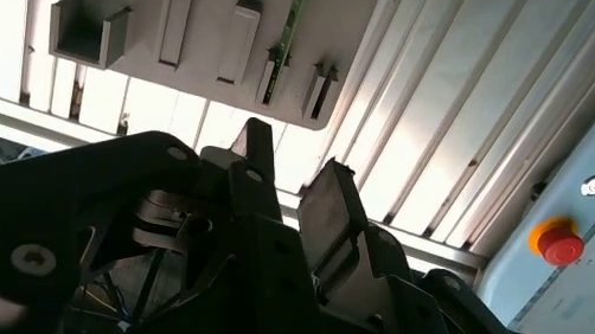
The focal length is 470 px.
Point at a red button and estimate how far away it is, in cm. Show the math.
Location: (561, 246)
Edges: (545, 232), (575, 261)
Span in the image = sqrt((575 - 545)^2 + (261 - 232)^2) = 42 px
Real span ≈ 3.0 cm
Distance = focal length * real span / span in the image = 470 * 3.0 / 42 = 33.6 cm
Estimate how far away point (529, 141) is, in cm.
36.9
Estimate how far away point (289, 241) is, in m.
0.10
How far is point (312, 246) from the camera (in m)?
0.14
